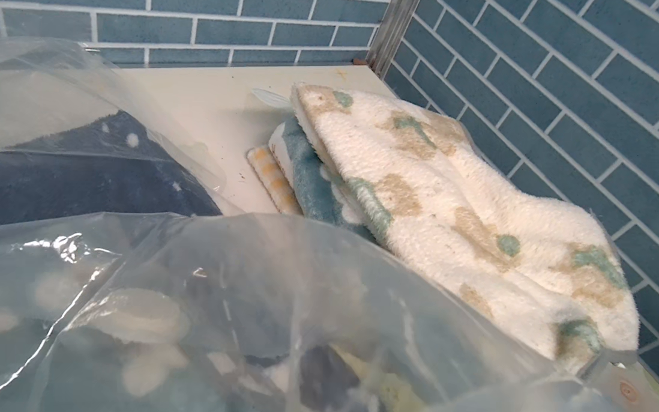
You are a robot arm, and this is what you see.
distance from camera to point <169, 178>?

Approx. 12.2 inches.

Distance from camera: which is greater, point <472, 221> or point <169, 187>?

Point <472, 221>.

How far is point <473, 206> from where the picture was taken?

Approx. 15.5 inches.

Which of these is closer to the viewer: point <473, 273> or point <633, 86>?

Point <473, 273>.

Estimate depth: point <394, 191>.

Approx. 13.4 inches.

